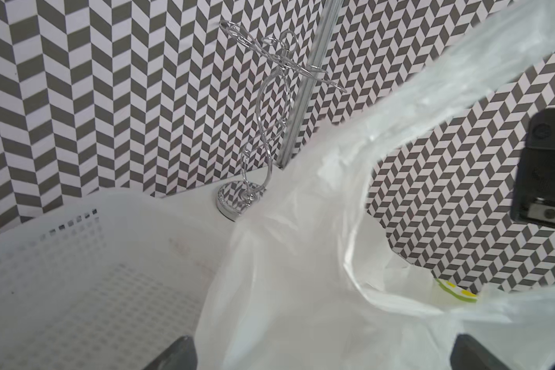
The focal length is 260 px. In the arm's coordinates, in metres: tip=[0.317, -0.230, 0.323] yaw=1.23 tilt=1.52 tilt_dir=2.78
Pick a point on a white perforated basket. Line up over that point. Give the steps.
White perforated basket: at (36, 285)
Going straight down, the gripper lands: below the picture
Gap right in the picture ≈ -0.260 m
Gap up in the picture ≈ 0.169 m
Picture right, in the arm's axes = (cos(yaw), sin(yaw)) = (cos(1.23), sin(1.23)) = (0.334, 0.942)
Picture up, in the arm's axes = (-sin(yaw), cos(yaw)) = (-0.942, 0.334)
Move = gap right · picture right + gap up · picture up = -0.260 · (0.334, 0.942) + 0.169 · (-0.942, 0.334) = (-0.246, -0.188) m
New position = tip + move = (0.317, -0.230) + (-0.246, -0.188) = (0.071, -0.418) m
Length of the move = √((-0.246)² + (-0.188)²) = 0.310 m
Lined up before the move (within 0.02 m)? 0.310 ≥ 0.02, so no
